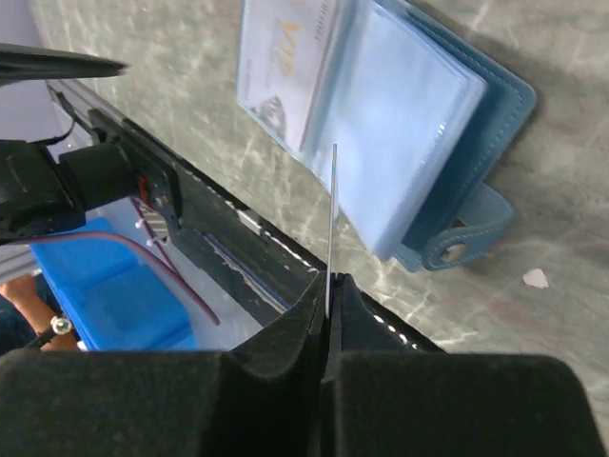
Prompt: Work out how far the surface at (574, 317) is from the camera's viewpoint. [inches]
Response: 5.8 in.

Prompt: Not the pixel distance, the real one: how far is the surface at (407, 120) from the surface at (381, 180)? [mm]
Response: That's roughly 30 mm.

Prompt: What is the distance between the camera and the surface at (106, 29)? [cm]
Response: 39.9 cm or so.

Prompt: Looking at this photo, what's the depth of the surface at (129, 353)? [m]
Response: It's about 0.035 m away.

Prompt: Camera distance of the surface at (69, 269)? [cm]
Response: Estimated at 62.5 cm.

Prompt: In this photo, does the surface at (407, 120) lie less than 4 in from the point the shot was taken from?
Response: no

